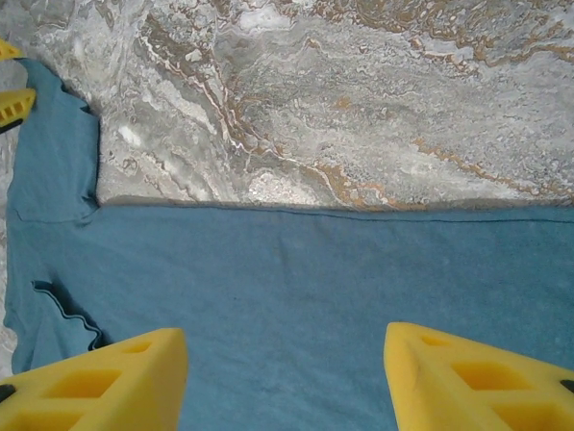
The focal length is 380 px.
**How far ahead of your fingertips is the cloth at <283, 296>, counting only the way the gripper faces?**
Around 123 millimetres to go.

